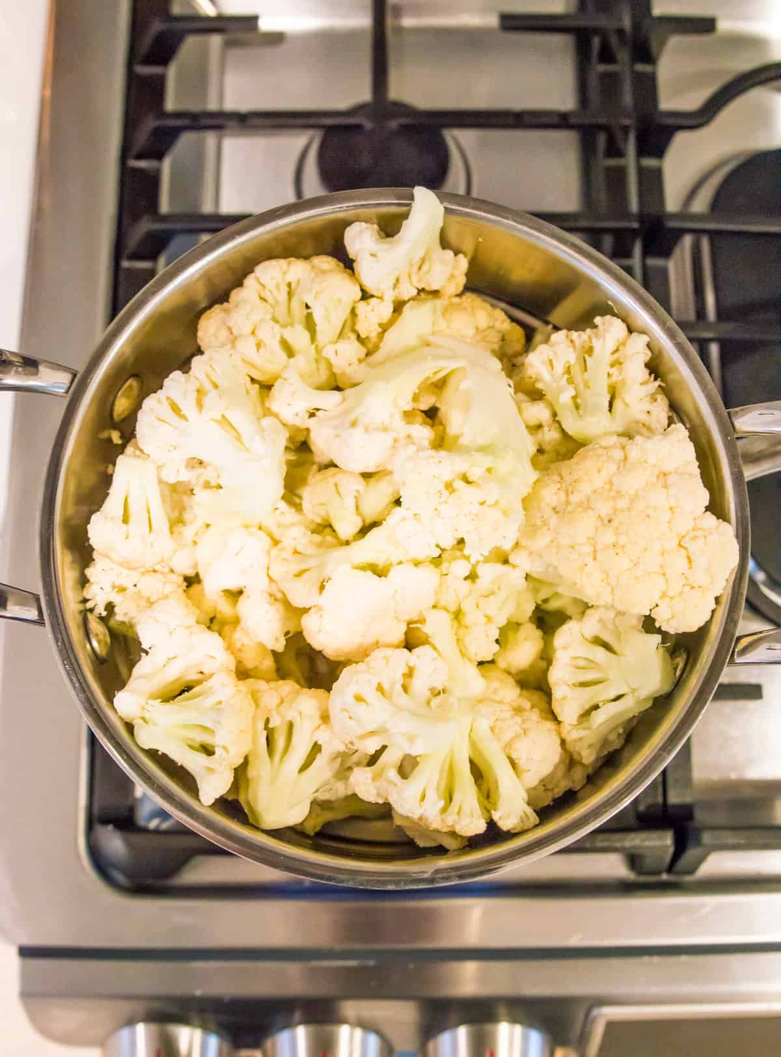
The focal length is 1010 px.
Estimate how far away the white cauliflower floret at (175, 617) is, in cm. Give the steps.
Edges: (136, 633), (198, 610)
Real span ≈ 2.5 cm
Span in the image = √((198 - 136)² + (633 - 610)²) = 66 px
Distance = focal length × real span / span in the image = 1010 × 2.5 / 66 = 38.3 cm
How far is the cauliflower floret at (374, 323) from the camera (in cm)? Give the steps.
Edges: (371, 296), (371, 350)
Real span ≈ 2.1 cm
Span in the image = 350 - 296 = 54 px
Distance = focal length × real span / span in the image = 1010 × 2.1 / 54 = 39.3 cm
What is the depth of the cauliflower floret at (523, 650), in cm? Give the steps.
Edges: (528, 621), (528, 686)
Real span ≈ 2.6 cm
Span in the image = 686 - 621 = 65 px
Distance = focal length × real span / span in the image = 1010 × 2.6 / 65 = 40.4 cm
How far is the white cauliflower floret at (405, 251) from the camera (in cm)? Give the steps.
Edges: (413, 190), (459, 293)
Real span ≈ 4.4 cm
Span in the image = √((459 - 413)² + (293 - 190)²) = 113 px
Distance = focal length × real span / span in the image = 1010 × 4.4 / 113 = 39.3 cm
